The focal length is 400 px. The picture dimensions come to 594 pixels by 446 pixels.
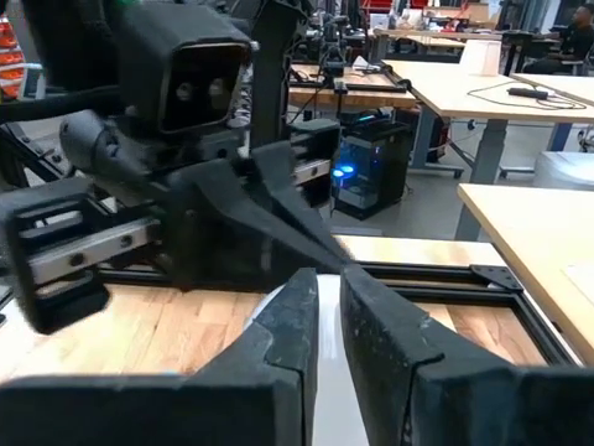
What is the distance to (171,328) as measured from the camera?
0.51 metres

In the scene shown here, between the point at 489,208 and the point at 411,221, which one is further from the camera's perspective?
the point at 411,221

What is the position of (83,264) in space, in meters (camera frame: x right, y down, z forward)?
(-0.082, 0.016, 0.153)

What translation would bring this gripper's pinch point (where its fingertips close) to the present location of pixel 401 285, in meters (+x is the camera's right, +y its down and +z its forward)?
(0.142, 0.072, 0.475)

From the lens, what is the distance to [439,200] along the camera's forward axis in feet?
8.55

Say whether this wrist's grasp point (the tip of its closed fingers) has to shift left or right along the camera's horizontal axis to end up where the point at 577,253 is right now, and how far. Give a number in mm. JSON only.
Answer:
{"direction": "right", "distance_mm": 489}

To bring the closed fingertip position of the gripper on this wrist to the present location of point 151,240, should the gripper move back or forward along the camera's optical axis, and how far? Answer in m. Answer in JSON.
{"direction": "forward", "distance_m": 0.063}

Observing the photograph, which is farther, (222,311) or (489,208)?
(489,208)

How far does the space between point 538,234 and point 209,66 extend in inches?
30.94

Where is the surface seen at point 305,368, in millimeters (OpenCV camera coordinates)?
(1, 22, 61)

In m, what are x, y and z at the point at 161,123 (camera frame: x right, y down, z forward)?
(-0.060, -0.044, 0.176)

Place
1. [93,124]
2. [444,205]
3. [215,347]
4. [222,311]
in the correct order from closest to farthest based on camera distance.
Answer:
[93,124]
[215,347]
[222,311]
[444,205]

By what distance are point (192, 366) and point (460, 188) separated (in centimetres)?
76.8

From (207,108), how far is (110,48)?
6.5 centimetres

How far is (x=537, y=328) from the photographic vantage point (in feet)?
1.70

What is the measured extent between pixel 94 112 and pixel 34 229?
0.279 ft

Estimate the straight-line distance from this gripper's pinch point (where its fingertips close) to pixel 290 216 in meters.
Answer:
0.07

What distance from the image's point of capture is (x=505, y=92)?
190.7 centimetres

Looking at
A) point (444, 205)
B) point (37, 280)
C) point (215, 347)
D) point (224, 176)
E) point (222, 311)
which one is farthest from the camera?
point (444, 205)

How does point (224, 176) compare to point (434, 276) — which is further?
point (434, 276)

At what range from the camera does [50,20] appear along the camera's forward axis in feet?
0.62

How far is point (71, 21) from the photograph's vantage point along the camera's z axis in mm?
193

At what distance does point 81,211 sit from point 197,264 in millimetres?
51

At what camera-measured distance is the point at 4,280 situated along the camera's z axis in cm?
58.8

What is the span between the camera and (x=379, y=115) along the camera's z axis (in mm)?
2438

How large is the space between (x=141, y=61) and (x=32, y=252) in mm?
87

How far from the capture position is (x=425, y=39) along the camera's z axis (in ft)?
10.76
